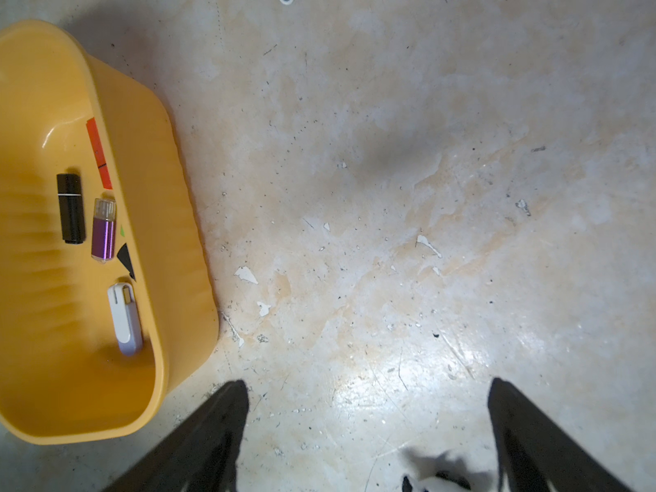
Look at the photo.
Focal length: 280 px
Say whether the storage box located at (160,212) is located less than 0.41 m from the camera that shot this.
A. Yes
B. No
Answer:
A
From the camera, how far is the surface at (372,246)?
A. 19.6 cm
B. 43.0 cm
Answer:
A
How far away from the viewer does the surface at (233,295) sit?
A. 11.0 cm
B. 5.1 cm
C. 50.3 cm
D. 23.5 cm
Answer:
D
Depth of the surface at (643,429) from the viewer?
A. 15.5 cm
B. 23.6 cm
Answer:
A
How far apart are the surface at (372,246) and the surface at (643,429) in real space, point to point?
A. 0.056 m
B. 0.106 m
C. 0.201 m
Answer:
C
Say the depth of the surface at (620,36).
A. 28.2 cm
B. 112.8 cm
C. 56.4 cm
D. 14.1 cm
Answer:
D
